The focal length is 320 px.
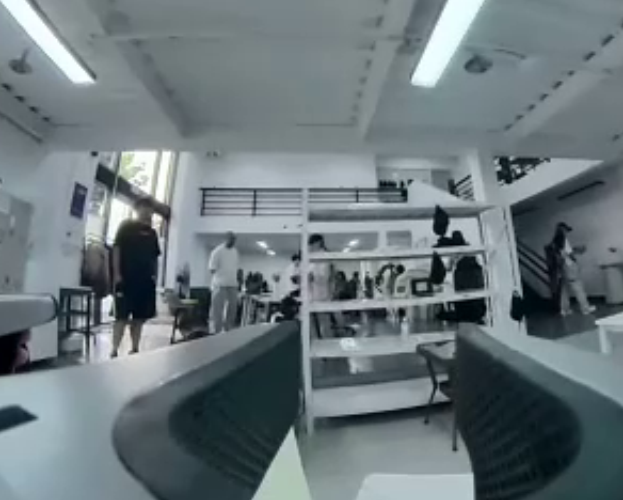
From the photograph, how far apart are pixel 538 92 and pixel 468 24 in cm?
183.8

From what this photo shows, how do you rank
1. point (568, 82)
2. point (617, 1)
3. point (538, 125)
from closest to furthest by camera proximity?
point (617, 1)
point (568, 82)
point (538, 125)

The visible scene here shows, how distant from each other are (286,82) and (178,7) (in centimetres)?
111.9

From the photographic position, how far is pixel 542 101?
255.6 centimetres

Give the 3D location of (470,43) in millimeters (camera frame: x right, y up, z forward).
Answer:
(1170, 1525, 1903)

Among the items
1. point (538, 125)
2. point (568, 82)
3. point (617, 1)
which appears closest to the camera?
point (617, 1)

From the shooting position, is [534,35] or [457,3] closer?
[457,3]

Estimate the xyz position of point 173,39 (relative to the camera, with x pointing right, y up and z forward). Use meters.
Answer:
(-1.082, 1.468, 2.027)

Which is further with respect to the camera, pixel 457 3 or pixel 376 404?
pixel 376 404

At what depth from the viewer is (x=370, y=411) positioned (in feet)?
8.761

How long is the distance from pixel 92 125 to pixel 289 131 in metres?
2.374

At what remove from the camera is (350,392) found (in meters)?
3.046

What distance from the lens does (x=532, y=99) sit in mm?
2575

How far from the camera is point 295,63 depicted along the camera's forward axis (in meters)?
2.312

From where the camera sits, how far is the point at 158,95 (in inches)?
103.77

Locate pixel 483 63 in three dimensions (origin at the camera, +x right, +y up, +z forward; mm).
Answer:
(1063, 1149, 1609)

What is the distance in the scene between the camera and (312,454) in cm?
224.0

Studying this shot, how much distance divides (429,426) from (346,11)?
3.110 m

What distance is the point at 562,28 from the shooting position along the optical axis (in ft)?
5.134

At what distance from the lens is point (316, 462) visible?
2.128 metres

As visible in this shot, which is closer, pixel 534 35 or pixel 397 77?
pixel 534 35

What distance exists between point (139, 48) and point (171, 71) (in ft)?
1.156

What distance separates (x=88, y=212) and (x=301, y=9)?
4.597m
